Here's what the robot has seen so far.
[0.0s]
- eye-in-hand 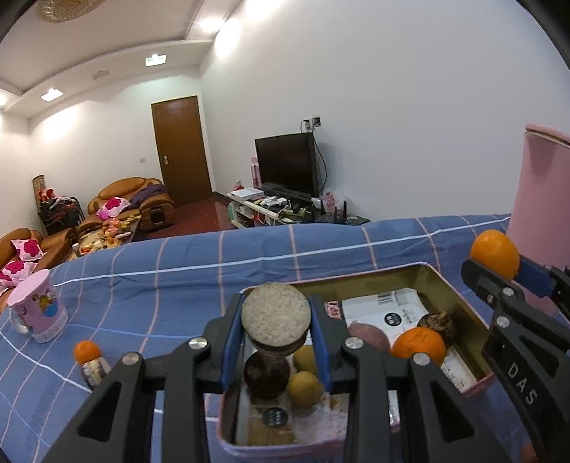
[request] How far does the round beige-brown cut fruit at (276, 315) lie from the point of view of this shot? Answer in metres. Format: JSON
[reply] {"result_m": 0.102}
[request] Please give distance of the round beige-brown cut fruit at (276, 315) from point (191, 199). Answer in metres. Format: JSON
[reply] {"result_m": 4.438}
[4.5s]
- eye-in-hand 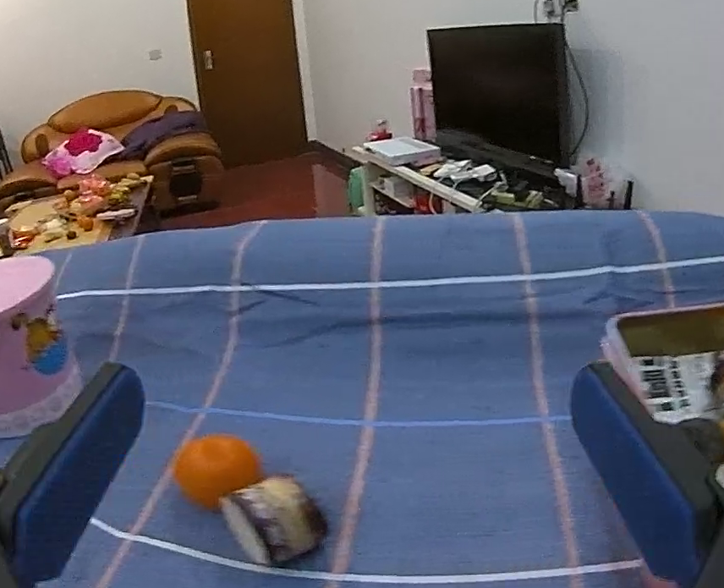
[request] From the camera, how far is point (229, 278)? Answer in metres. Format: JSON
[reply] {"result_m": 0.333}
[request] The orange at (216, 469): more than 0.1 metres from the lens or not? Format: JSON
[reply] {"result": true}
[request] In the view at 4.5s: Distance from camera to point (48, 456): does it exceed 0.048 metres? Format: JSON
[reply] {"result": true}
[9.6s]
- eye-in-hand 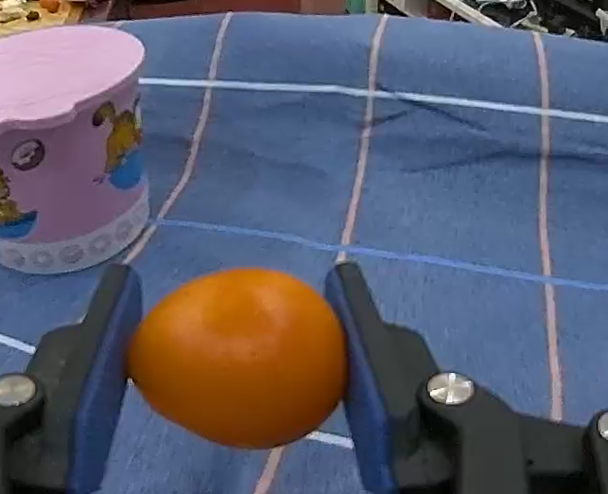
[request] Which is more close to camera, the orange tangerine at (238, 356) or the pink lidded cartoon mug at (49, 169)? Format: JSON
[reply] {"result": "orange tangerine"}
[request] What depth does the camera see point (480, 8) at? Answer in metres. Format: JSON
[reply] {"result_m": 1.542}
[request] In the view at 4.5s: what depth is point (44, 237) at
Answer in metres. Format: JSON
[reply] {"result_m": 1.584}
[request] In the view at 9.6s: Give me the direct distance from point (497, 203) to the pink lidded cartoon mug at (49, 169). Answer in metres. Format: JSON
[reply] {"result_m": 0.199}
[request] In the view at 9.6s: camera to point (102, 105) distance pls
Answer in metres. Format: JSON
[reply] {"result_m": 0.203}
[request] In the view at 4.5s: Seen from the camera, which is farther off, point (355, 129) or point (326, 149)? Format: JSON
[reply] {"result": "point (326, 149)"}
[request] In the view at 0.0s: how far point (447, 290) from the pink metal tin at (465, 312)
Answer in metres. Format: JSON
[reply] {"result_m": 0.033}
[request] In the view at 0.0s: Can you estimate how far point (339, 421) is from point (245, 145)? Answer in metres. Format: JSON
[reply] {"result_m": 2.786}
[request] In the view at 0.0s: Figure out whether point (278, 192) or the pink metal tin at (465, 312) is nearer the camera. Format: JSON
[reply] {"result": "pink metal tin at (465, 312)"}
